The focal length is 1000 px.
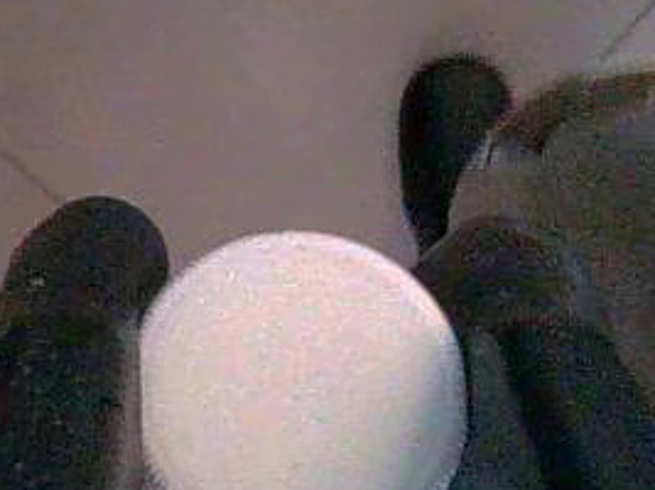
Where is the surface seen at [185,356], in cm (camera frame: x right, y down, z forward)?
(-1.2, 0.9, 8.3)

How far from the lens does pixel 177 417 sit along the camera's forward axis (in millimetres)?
81

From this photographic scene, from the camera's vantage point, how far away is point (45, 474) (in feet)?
0.206

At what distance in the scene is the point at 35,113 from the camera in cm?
62.3

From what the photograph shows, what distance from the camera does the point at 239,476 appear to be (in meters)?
0.079

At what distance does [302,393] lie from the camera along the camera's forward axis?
0.270 ft

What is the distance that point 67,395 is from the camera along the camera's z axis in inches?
2.77

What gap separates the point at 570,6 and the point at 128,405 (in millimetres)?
564

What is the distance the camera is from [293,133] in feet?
2.022

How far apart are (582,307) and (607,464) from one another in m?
0.021

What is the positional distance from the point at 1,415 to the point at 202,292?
0.078 feet

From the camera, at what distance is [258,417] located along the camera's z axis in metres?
0.081

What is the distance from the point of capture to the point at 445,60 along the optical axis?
60.5cm

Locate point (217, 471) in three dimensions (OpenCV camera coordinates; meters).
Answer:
(-0.009, 0.018, 0.080)

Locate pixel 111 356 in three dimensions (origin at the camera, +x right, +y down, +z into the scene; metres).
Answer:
(-0.017, 0.009, 0.078)
